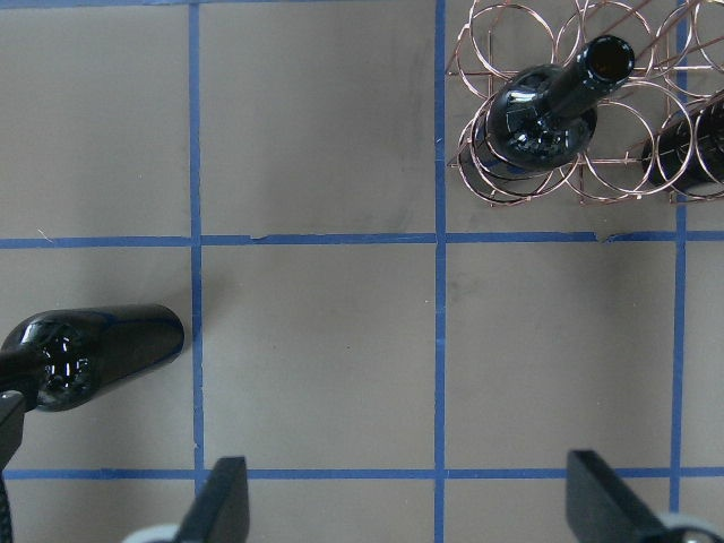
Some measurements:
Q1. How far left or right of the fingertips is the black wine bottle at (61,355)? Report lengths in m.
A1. 0.217 metres left

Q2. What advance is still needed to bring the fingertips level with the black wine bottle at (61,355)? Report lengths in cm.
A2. approx. 19.2 centimetres

